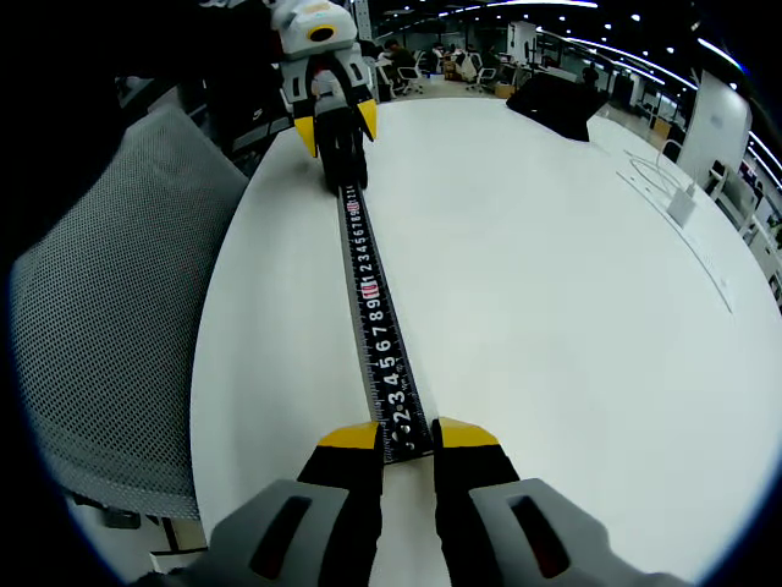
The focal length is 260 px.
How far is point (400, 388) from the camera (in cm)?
12.7
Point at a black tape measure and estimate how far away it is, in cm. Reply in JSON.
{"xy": [392, 394], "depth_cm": 12.5}
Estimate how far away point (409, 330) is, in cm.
15.8
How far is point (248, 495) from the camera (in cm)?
10.1
